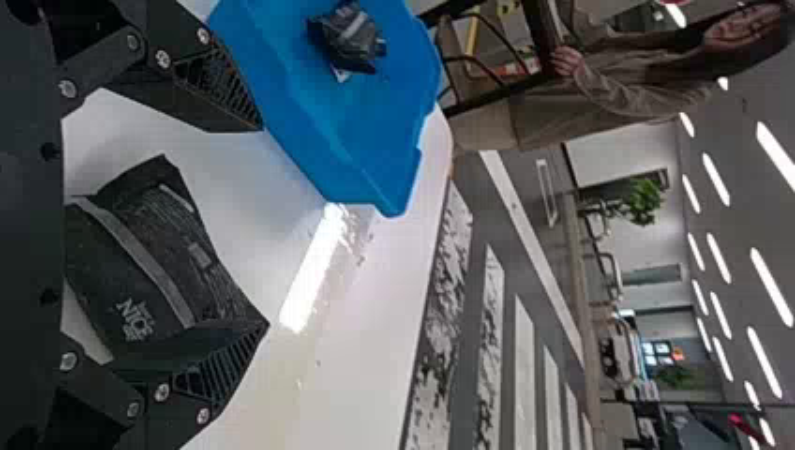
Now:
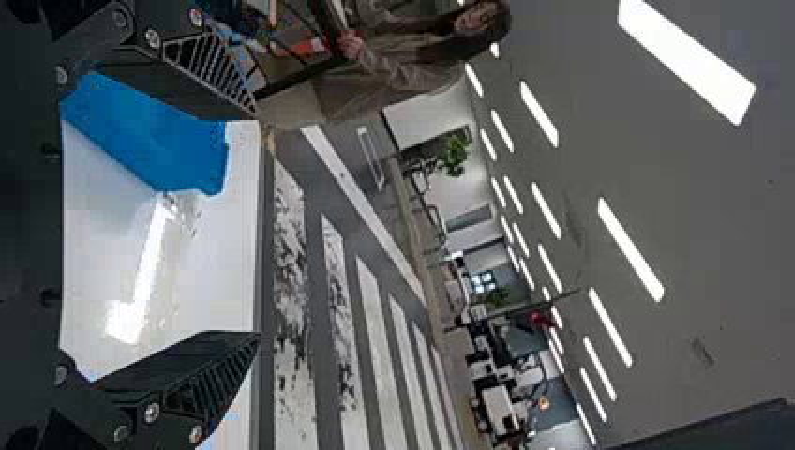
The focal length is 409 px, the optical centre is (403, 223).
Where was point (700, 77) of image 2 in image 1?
out of view
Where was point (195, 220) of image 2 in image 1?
[366, 243]
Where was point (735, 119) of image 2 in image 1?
out of view
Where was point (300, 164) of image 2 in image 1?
[474, 188]
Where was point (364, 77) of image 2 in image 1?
[571, 99]
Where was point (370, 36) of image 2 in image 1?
[586, 53]
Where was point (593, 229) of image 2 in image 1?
out of view
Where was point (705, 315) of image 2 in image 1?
out of view
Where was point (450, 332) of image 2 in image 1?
[609, 404]
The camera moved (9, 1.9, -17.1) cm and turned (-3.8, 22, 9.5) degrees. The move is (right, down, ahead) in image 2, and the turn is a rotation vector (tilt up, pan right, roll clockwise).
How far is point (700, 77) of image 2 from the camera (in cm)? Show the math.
In image 1: out of view, so can't triangulate
Depth ≈ 244.8 cm
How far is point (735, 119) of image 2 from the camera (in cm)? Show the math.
In image 1: out of view, so can't triangulate
Depth ≈ 222.8 cm
